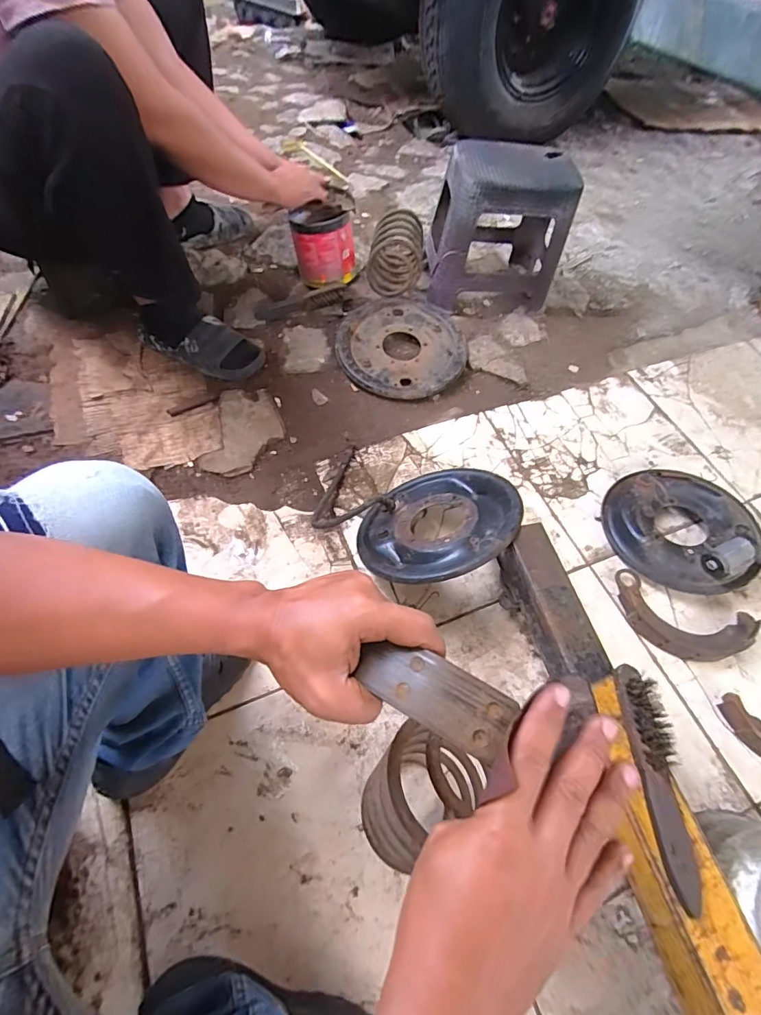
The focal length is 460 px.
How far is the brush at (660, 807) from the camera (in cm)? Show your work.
Opposite edges: (628, 665), (699, 918)
Physical size parallel to the image plane ≈ 28.7 cm
Apparent size = sqrt((699 - 628)^2 + (918 - 665)^2) = 263 px
Distance = focal length * physical size / apparent size = 460 * 28.7 / 263 = 50.2 cm
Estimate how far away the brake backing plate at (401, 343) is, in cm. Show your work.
Opposite edges: (334, 349), (467, 349)
Physical size parallel to the image plane ≈ 31.5 cm
Apparent size = 467 - 334 = 133 px
Distance = focal length * physical size / apparent size = 460 * 31.5 / 133 = 108.9 cm
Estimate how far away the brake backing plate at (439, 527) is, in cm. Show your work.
Opposite edges: (358, 554), (521, 499)
Physical size parallel to the image plane ≈ 28.8 cm
Apparent size = sqrt((521 - 358)^2 + (554 - 499)^2) = 172 px
Distance = focal length * physical size / apparent size = 460 * 28.8 / 172 = 77.0 cm
